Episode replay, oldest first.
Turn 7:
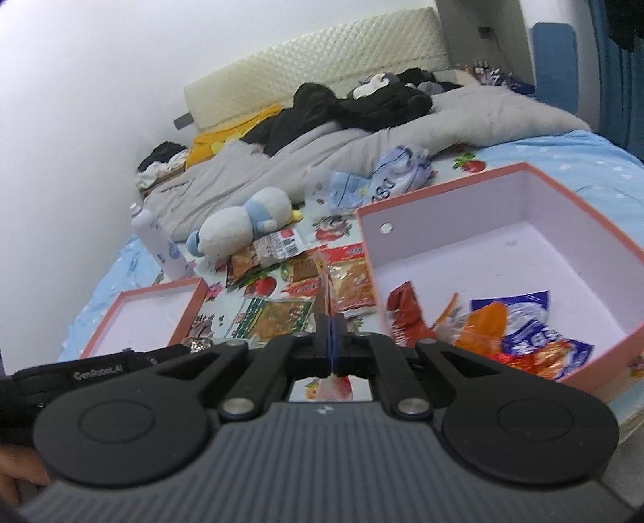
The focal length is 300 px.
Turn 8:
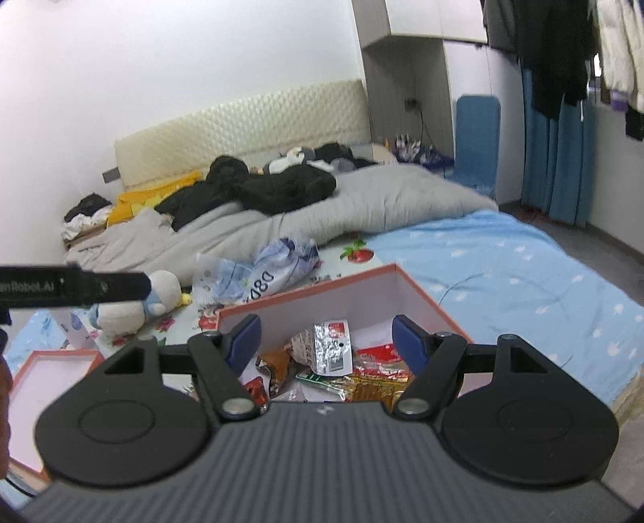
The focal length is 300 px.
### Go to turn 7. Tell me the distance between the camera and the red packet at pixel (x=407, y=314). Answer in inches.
14.9 in

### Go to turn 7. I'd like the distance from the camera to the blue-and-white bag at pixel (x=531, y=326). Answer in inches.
11.0 in

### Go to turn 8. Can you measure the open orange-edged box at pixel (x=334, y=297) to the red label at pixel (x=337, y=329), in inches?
2.1 in

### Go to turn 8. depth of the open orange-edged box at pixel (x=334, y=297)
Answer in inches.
19.6 in

